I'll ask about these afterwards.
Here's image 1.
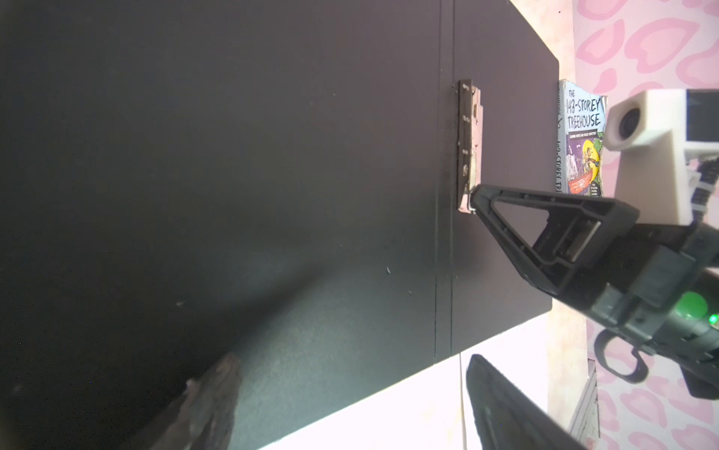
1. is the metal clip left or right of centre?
Right
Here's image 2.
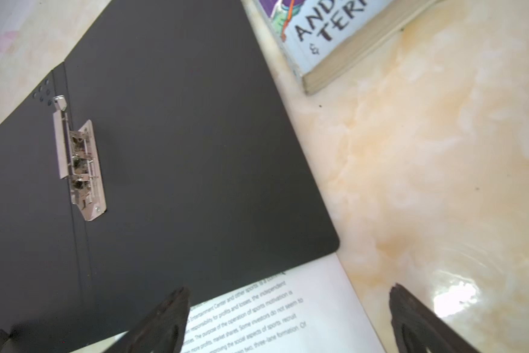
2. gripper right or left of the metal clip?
Right
